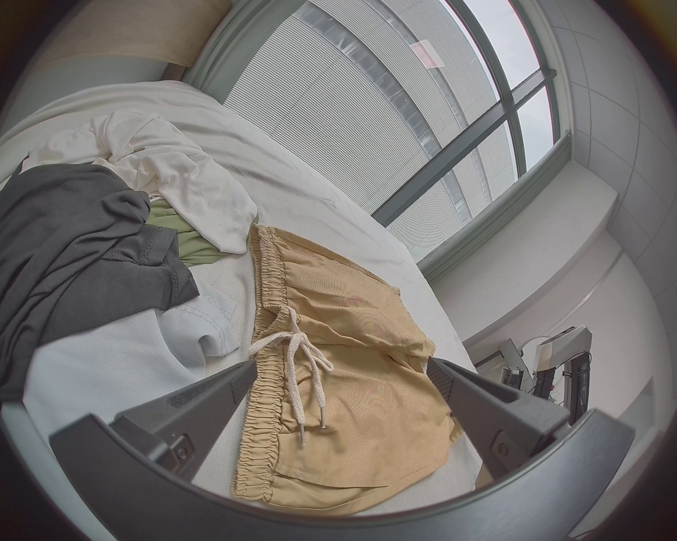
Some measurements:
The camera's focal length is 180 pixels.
(1) how much behind the surface at (426, 381) is the surface at (422, 144)
Answer in a sentence.
Solution: Measured from the camera, the surface at (422, 144) sits behind the surface at (426, 381) by 82.0 centimeters.
(2) Find the distance between the surface at (171, 237) and the surface at (431, 164). Answer in a sentence.
Solution: The Euclidean distance from the surface at (171, 237) to the surface at (431, 164) measures 160.2 centimeters.
(3) Can you tell how far the surface at (193, 301) is from the camera? Answer in a sentence.
Solution: In this image, the depth of the surface at (193, 301) is roughly 12.9 centimeters.
(4) I'd like the distance from the camera to the surface at (171, 237). Answer in a sentence.
Solution: The surface at (171, 237) has a depth from the camera of 14.5 centimeters.
(5) Check which of the surface at (434, 170) and the surface at (217, 143) is farther from the camera. Answer in a sentence.
Solution: Checking the surface at (434, 170) against the surface at (217, 143), the farther from the camera turns out to be the surface at (434, 170).
